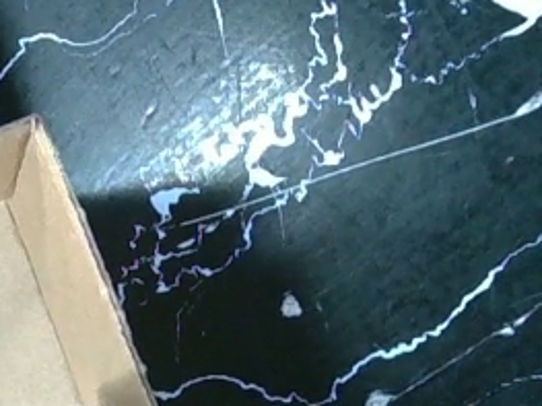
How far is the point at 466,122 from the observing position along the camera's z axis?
16.5cm

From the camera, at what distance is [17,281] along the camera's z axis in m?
0.185

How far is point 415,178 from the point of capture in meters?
0.167

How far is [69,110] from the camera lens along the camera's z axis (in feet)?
0.618

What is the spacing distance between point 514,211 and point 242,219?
54 millimetres

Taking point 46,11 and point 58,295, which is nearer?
point 58,295

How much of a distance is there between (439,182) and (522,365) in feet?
0.129

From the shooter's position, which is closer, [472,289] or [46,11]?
[472,289]

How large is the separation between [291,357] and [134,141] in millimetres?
60

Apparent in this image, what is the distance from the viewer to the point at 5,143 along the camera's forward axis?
129 millimetres

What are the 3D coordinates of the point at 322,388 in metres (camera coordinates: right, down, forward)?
(0.011, 0.039, 0.170)

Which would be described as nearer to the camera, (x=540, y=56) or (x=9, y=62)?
(x=540, y=56)

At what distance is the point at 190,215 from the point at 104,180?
0.023 m

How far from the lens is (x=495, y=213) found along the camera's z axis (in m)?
0.163

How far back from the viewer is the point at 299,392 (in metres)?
0.172

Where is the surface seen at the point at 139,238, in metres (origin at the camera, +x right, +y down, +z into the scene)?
(-0.030, 0.008, 0.183)

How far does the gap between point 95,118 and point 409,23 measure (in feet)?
0.232

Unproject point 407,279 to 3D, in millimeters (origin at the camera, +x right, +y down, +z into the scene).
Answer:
(27, 16, 167)

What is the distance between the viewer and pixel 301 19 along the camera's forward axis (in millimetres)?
174

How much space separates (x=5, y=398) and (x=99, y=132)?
0.067m

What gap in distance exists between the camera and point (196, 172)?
180mm
